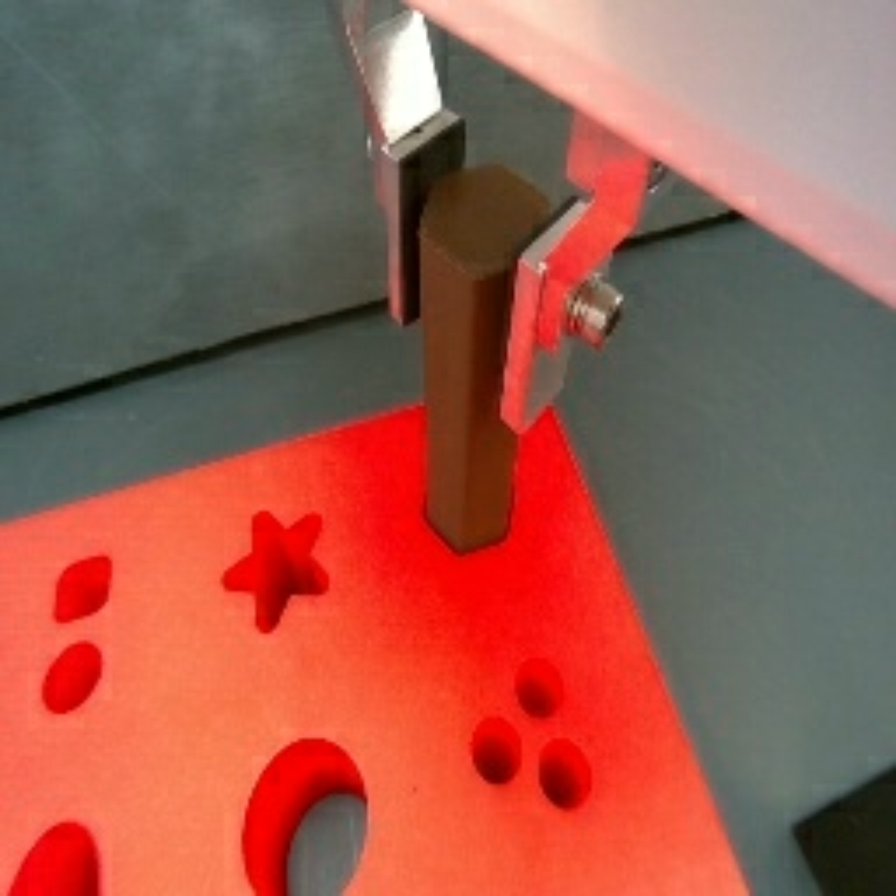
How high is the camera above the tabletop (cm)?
21.7 cm
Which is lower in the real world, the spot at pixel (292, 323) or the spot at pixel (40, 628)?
The spot at pixel (292, 323)
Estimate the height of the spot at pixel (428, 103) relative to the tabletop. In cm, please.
15.4 cm
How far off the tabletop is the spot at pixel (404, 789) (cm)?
4.9 cm
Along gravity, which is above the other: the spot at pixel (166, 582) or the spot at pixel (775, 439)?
The spot at pixel (166, 582)
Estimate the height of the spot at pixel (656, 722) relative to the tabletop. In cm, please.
4.9 cm
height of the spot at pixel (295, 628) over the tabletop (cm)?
4.9 cm
